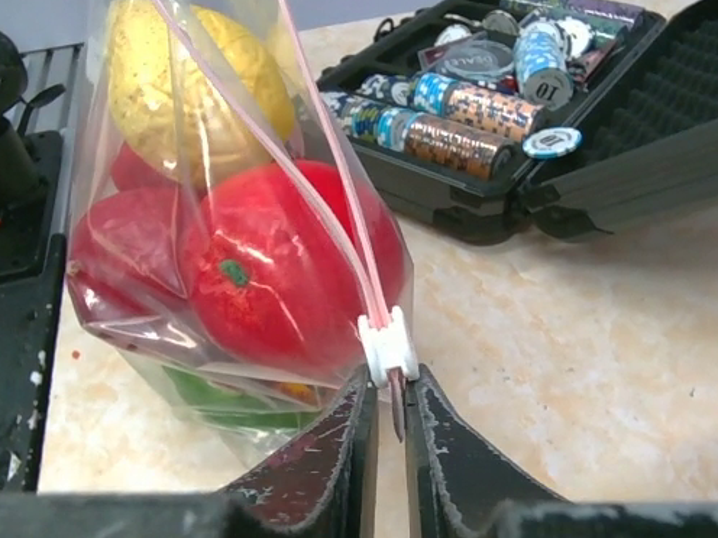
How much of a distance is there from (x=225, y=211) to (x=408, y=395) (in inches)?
4.55

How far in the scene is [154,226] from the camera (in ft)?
0.78

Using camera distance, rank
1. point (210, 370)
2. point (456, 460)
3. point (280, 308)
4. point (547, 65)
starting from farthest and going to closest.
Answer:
1. point (547, 65)
2. point (210, 370)
3. point (280, 308)
4. point (456, 460)

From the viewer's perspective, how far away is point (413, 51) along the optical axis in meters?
0.59

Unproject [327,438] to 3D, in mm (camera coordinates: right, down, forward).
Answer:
(-5, 27, 99)

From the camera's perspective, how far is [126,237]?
0.791ft

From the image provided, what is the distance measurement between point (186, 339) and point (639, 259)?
0.32m

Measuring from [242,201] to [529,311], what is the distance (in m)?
0.24

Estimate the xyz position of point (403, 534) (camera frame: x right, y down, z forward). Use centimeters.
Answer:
(2.2, 13.0, 30.1)

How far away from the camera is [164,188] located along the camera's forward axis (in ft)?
0.79

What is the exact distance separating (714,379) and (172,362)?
0.967 ft

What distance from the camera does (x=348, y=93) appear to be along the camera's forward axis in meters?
0.51

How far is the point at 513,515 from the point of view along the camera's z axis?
3.8 centimetres

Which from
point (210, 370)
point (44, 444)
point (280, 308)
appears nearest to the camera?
point (280, 308)

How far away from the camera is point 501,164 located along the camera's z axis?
0.43 m

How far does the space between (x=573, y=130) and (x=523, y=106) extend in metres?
0.04

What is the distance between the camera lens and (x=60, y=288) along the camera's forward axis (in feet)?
1.52

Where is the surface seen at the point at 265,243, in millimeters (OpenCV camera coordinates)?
(-30, -8, 209)

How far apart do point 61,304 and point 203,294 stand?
28.4 centimetres

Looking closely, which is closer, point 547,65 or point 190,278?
point 190,278

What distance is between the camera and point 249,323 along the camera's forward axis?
21.0 cm

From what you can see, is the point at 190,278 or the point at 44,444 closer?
the point at 190,278
